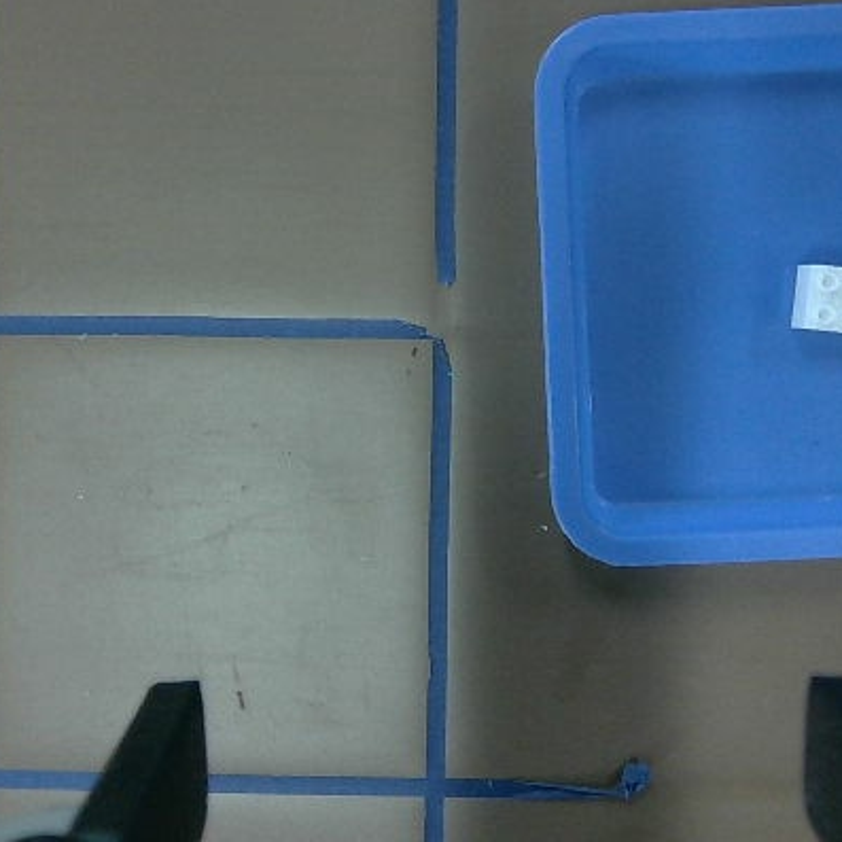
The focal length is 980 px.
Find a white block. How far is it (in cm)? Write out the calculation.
Position in the image: (832, 302)
Edges: (830, 332), (836, 268)
Apparent size = sqrt((836 - 830)^2 + (332 - 268)^2) = 64 px
Actual size ≈ 3.1 cm
Depth = focal length * actual size / apparent size = 980 * 3.1 / 64 = 47.5 cm
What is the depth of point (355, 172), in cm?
50.2
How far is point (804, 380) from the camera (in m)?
0.502
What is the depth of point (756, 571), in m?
0.506
